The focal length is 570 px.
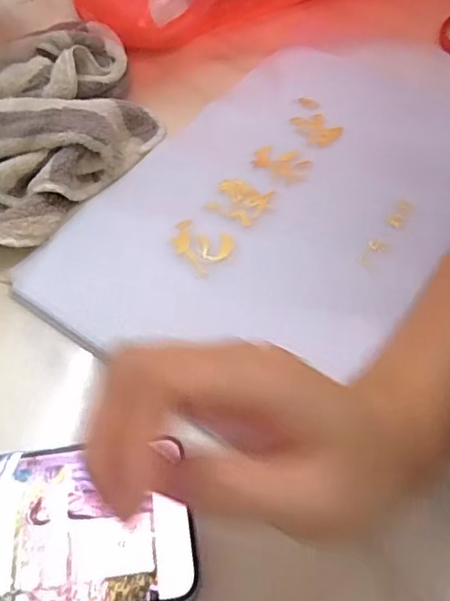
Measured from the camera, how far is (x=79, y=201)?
402 mm

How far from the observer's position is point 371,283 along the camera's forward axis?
361 mm

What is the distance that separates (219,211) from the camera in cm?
39.1

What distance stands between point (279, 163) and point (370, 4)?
0.28 meters

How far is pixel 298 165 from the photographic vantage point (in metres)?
0.41

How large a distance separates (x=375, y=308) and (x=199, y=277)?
107mm

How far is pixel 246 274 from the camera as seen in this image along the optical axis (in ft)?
1.19

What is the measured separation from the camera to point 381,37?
541mm

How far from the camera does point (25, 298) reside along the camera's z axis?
0.35 meters

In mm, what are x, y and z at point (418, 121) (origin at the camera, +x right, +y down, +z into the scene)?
(154, -146, 448)

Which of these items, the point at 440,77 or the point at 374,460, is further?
the point at 440,77

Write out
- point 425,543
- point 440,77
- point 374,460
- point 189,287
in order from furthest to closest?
point 440,77 > point 189,287 > point 425,543 > point 374,460

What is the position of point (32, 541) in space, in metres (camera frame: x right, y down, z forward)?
(-0.087, 0.103, 0.274)

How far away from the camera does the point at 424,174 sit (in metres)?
0.41

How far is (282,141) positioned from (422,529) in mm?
264

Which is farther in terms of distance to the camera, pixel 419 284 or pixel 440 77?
pixel 440 77

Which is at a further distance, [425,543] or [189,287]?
[189,287]

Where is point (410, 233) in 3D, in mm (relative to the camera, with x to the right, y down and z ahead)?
(119, -48, 378)

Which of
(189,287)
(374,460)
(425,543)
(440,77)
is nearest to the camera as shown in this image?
(374,460)

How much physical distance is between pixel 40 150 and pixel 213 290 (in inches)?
6.30

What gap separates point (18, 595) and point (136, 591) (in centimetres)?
4.9

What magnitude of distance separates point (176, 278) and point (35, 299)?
0.09 metres

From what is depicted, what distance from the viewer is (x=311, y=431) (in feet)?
0.66
